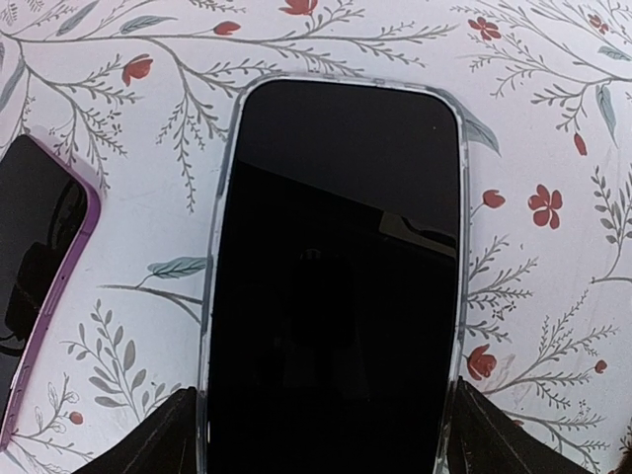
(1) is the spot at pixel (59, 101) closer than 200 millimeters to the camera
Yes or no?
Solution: Yes
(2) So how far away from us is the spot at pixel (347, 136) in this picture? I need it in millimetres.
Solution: Close to 101 millimeters.
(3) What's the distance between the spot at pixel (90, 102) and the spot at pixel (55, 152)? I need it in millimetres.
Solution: About 27 millimeters apart.
